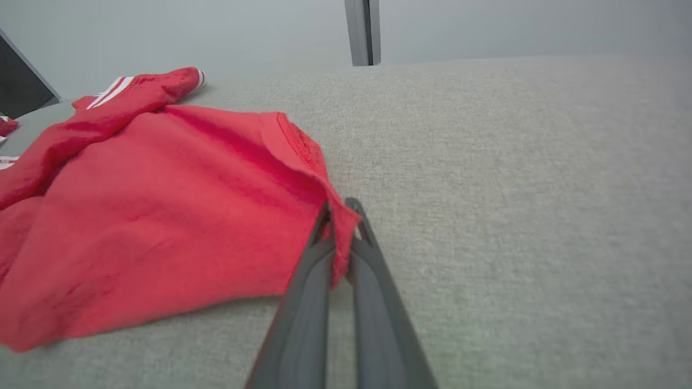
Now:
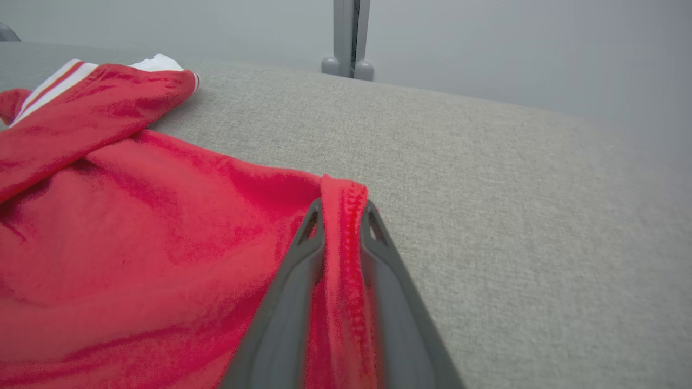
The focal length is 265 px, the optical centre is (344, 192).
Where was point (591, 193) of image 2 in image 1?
[626, 95]
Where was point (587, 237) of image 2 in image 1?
[633, 123]
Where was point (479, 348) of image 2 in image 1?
[564, 204]
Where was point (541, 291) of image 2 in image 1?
[605, 162]
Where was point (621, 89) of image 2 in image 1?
[632, 37]
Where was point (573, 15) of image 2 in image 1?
out of view
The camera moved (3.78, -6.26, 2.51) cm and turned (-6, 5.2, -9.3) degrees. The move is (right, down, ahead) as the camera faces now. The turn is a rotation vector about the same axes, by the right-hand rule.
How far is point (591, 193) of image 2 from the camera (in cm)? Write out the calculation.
Match in image 1: (626, 95)
Lens distortion: too large to triangulate
Estimated depth ≈ 18.3 cm
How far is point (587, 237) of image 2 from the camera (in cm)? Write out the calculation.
Match in image 1: (633, 123)
Lens distortion: too large to triangulate
Estimated depth ≈ 15.9 cm
